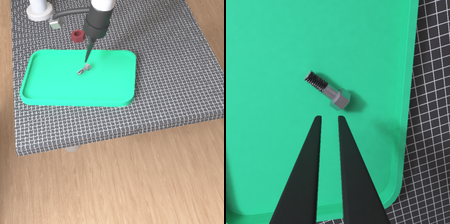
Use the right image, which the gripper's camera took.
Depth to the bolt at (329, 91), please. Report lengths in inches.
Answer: About 6.9in.
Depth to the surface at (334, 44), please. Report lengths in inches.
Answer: About 6.9in.
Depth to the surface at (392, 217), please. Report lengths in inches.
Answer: About 10.4in.
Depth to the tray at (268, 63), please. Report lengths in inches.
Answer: About 6.8in.
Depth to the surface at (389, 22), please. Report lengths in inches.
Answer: About 7.0in.
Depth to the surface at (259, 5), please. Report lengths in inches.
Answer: About 6.1in.
